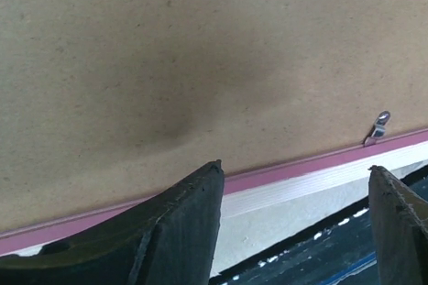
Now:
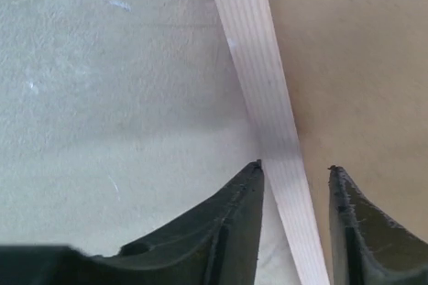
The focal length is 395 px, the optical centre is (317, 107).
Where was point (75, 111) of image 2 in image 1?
out of view
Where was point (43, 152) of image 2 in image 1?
out of view
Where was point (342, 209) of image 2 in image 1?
on the gripper
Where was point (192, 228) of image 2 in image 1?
on the gripper
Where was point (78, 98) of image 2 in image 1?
out of view
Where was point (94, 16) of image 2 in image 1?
out of view
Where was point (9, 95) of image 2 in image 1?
out of view
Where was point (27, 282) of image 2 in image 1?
on the gripper
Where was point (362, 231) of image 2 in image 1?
on the gripper
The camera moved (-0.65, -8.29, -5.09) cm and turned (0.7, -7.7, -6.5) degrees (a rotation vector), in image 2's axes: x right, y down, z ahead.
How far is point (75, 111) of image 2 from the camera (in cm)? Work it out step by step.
Match in image 1: out of view, so can't triangulate
Depth by eye ≈ 13.5 cm
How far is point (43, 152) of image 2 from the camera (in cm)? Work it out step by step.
Match in image 1: out of view, so can't triangulate
Depth by eye ≈ 14.0 cm
